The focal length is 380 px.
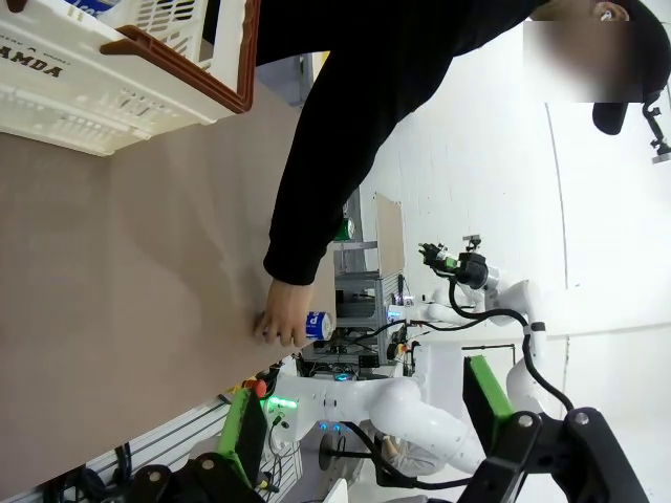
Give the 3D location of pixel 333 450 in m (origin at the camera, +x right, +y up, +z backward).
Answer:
(-0.029, -1.865, -3.358)

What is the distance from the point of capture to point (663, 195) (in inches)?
126.35

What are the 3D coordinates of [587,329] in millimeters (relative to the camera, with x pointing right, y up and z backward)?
(2914, -836, -3689)

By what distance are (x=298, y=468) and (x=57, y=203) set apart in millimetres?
1091

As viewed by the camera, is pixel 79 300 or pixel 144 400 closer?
pixel 79 300

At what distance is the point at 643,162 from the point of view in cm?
330.6

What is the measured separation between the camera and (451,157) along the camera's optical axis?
14.409 ft

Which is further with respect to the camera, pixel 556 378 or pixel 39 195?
pixel 556 378

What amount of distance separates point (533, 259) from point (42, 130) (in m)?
4.517

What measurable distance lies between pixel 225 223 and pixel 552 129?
14.645 ft

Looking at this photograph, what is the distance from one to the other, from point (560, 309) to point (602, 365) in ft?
2.959

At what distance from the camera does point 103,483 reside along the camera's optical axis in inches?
17.45

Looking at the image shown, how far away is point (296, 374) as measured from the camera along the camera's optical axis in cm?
111.3

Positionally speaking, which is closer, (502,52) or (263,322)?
(263,322)

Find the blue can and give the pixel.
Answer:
(318, 326)

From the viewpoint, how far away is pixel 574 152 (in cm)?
371.4

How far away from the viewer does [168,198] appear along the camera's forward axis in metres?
0.490

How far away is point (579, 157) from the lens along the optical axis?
12.111 ft

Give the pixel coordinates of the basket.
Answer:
(126,62)
